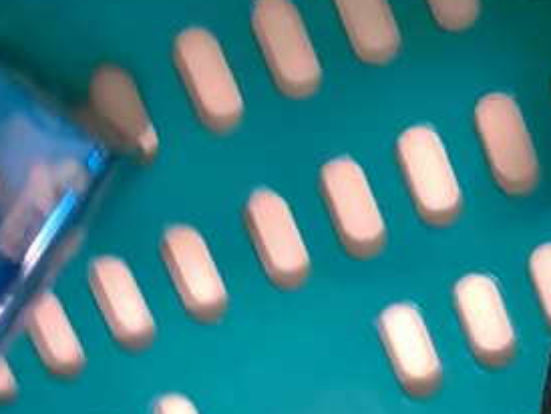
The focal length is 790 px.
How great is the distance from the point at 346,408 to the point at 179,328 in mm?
42

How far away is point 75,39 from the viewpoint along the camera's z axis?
0.169 meters

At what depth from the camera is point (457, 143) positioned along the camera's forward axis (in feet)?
0.551

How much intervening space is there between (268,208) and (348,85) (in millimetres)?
31

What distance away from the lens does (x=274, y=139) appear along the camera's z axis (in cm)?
17.0

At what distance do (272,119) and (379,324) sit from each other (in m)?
0.051

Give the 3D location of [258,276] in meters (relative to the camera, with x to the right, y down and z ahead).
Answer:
(-0.004, 0.015, 0.173)

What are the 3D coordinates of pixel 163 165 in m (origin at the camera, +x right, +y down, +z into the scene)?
(-0.024, -0.009, 0.171)

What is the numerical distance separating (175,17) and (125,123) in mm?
25

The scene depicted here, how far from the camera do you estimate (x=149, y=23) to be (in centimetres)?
16.8

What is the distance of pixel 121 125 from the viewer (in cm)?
17.1

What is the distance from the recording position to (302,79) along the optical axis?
168 millimetres

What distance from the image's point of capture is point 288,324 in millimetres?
174

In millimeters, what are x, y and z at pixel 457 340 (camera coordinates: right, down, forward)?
(41, 30, 173)

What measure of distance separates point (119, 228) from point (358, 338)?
0.191 feet

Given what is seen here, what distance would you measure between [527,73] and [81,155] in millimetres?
93

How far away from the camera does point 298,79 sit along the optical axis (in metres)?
0.168

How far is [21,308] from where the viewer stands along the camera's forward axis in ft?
0.534
